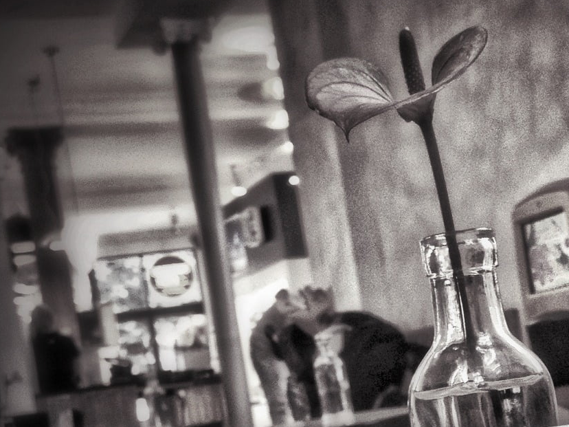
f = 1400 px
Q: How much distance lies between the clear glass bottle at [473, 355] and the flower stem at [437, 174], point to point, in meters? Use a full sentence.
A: The distance separating the clear glass bottle at [473, 355] and the flower stem at [437, 174] is roughly 0.074 meters.
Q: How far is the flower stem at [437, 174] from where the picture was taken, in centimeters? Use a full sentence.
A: The depth of the flower stem at [437, 174] is 56.2 centimeters.
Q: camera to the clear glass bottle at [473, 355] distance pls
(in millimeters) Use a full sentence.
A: The range from the camera to the clear glass bottle at [473, 355] is 571 millimeters.
